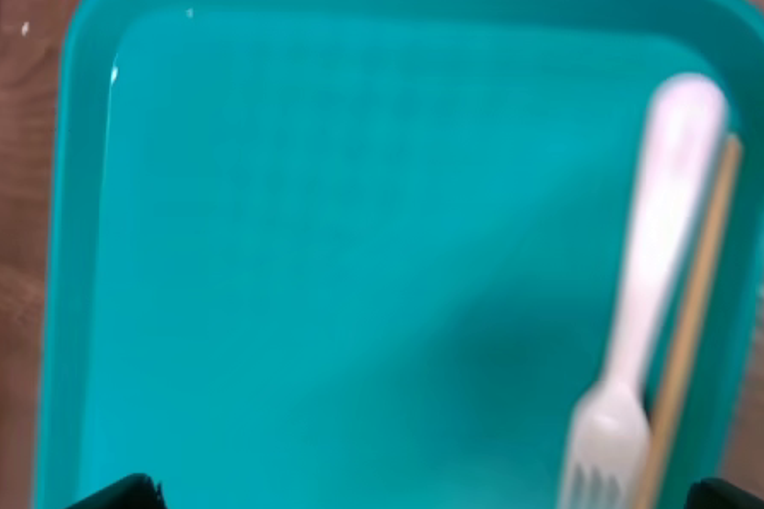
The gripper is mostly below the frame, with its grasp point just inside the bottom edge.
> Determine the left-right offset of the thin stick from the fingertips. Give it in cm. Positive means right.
+9.2
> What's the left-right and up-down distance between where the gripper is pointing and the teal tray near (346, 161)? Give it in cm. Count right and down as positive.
(-3.3, -2.9)
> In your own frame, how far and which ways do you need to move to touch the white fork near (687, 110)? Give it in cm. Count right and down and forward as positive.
(+8.4, -5.4, +11.5)
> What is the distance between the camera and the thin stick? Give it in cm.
18.7
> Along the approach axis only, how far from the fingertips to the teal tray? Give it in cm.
16.1
